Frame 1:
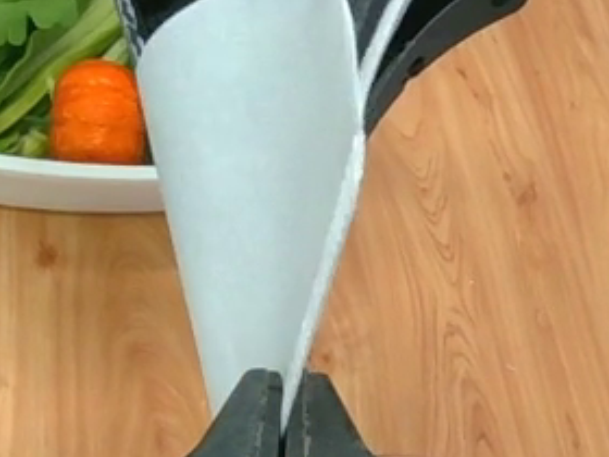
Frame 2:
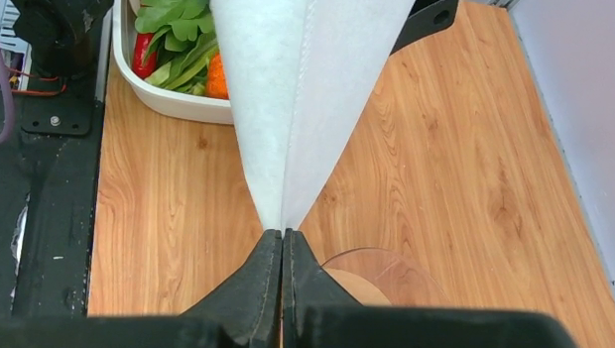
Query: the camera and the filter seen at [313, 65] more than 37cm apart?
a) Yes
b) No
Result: b) No
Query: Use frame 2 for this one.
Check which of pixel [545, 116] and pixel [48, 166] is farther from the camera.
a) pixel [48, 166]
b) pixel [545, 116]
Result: b) pixel [545, 116]
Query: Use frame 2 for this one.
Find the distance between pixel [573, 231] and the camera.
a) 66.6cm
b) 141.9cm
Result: a) 66.6cm
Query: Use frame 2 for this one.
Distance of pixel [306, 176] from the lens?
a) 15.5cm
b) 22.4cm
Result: a) 15.5cm
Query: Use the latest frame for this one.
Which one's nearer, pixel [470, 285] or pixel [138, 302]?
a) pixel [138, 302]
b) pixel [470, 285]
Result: a) pixel [138, 302]
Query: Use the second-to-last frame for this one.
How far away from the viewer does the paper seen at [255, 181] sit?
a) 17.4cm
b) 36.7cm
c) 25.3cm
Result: a) 17.4cm
